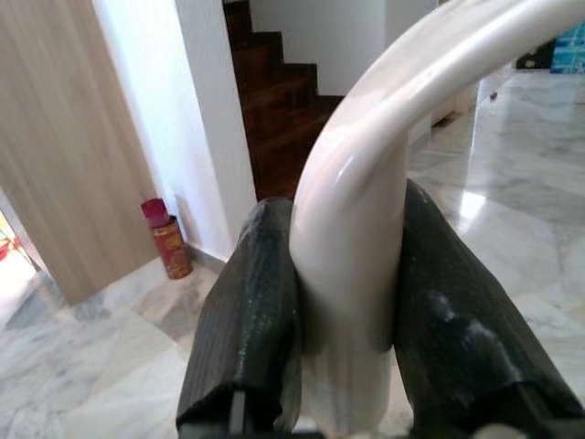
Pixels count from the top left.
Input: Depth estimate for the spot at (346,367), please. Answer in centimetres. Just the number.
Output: 7.6
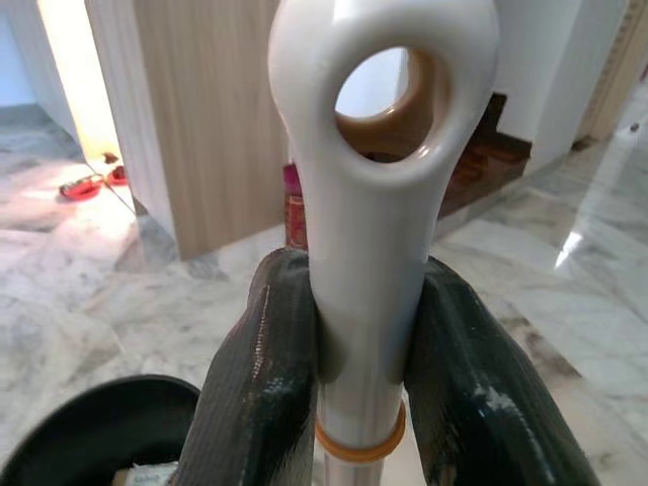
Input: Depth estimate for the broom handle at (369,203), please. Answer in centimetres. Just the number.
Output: 6.0
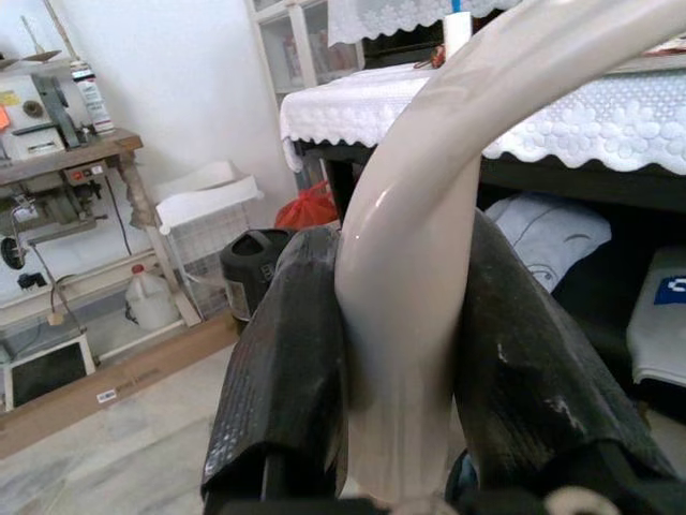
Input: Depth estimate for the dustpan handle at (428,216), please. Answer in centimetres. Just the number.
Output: 5.6
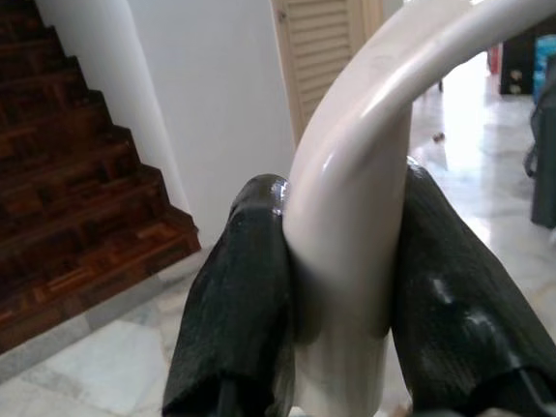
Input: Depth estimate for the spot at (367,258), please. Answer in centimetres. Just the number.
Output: 6.3
